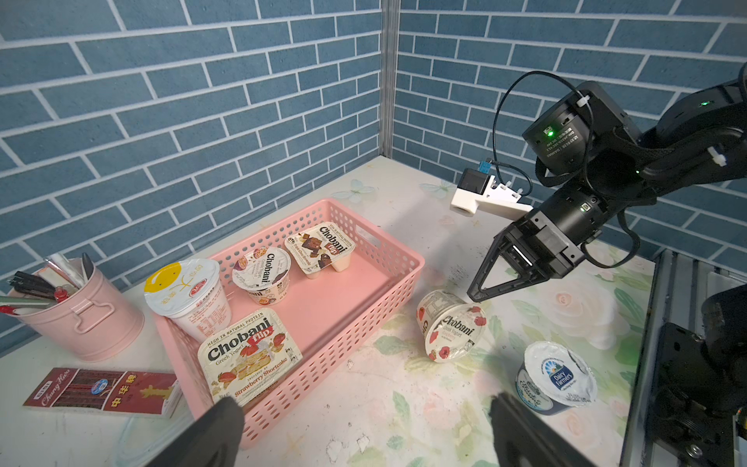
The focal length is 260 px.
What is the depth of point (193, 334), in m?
0.37
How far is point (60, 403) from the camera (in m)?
0.34
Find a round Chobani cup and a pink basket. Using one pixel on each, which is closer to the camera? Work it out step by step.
Round Chobani cup: at (452, 322), depth ~ 33.9 cm
Pink basket: at (333, 310), depth ~ 44.0 cm
Depths: 33.9 < 44.0
Closer to the camera: round Chobani cup
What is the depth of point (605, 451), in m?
0.31
